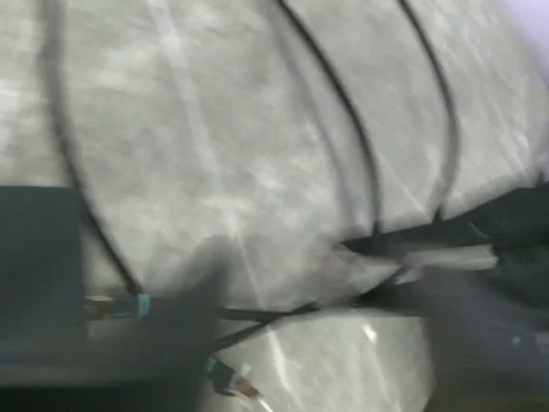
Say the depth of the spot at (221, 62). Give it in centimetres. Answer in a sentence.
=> Looking through the camera, the spot at (221, 62) is about 38.1 centimetres away.
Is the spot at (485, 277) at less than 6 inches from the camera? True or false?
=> true
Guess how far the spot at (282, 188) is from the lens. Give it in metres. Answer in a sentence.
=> The range from the camera to the spot at (282, 188) is 0.391 metres.
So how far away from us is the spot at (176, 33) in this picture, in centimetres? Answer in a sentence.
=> The estimated depth of the spot at (176, 33) from the camera is 36.5 centimetres.
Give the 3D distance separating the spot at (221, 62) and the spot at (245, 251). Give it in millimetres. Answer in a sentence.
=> The Euclidean distance from the spot at (221, 62) to the spot at (245, 251) measures 122 millimetres.
